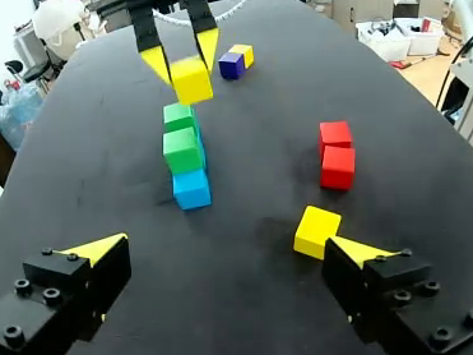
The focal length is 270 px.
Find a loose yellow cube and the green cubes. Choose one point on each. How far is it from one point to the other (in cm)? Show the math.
Loose yellow cube: at (316, 231), depth ≈ 19.4 cm
Green cubes: at (181, 150), depth ≈ 24.0 cm
Offset across the image ≈ 12.7 cm
Depth offset = 24.0 - 19.4 = 4.6 cm
Distance = √(offset across the image² + depth offset²) = √(12.7² + 4.6²) = 13.5 cm
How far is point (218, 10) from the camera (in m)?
0.682
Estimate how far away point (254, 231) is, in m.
0.235
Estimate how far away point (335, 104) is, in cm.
33.9
